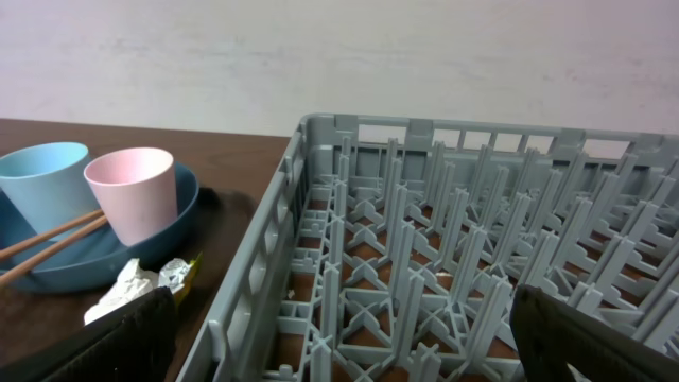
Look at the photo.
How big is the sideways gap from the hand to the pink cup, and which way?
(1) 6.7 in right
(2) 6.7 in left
2
